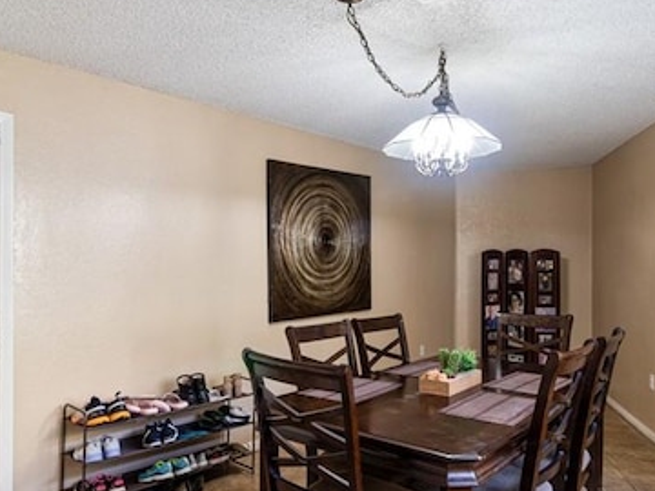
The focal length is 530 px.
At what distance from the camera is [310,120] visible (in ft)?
13.1

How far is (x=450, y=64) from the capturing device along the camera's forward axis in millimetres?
2861

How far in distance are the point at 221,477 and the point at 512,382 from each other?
1.90 metres

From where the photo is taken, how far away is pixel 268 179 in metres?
3.96

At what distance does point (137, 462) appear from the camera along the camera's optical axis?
9.69 ft

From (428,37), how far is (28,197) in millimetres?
2141

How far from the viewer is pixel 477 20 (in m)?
2.37

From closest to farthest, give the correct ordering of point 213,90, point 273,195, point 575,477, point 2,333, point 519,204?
point 575,477 → point 2,333 → point 213,90 → point 273,195 → point 519,204

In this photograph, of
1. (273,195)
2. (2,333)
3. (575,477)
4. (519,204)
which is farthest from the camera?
(519,204)

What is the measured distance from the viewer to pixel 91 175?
9.76ft

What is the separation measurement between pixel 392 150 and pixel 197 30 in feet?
3.45

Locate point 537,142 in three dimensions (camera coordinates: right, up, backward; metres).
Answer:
(1.82, 0.88, -4.63)

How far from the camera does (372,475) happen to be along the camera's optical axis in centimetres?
200

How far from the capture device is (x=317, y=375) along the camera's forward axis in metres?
1.56

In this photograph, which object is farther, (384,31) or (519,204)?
(519,204)

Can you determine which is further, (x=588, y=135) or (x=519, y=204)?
(x=519, y=204)

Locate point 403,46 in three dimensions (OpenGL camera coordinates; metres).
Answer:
(0.37, 0.96, -2.61)

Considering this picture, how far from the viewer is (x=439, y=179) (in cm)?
587

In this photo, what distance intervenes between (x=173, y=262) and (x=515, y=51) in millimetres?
2290

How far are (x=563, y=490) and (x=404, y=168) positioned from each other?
3.72 meters

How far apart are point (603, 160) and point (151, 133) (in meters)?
4.32

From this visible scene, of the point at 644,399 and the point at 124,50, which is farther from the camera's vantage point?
the point at 644,399

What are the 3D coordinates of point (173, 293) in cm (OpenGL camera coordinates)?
(-97, -31, -334)
